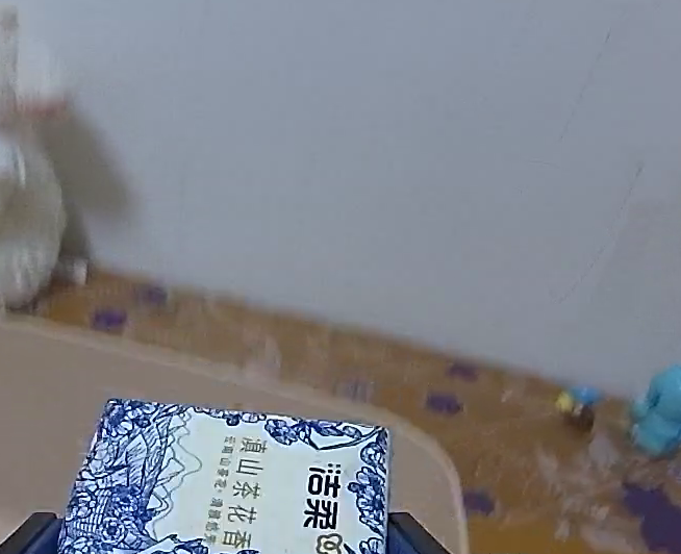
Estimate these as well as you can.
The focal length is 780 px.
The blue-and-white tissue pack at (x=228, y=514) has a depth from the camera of 4.8 inches.
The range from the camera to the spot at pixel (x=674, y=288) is 21.4 inches.
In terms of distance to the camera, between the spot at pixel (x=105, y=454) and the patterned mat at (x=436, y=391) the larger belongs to the patterned mat at (x=436, y=391).
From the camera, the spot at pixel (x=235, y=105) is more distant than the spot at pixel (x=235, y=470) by 16.2 inches.
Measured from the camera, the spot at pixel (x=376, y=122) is 21.0 inches away.
